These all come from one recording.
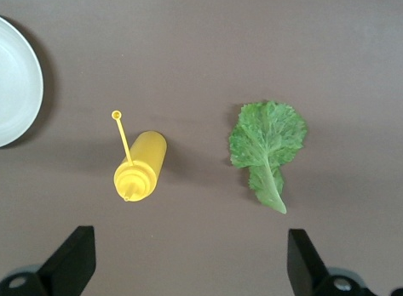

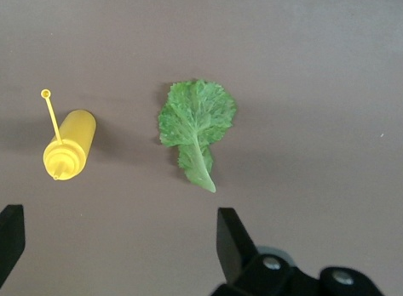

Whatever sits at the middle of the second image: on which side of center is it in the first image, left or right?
right
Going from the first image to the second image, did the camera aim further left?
no
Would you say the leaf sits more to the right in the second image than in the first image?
no
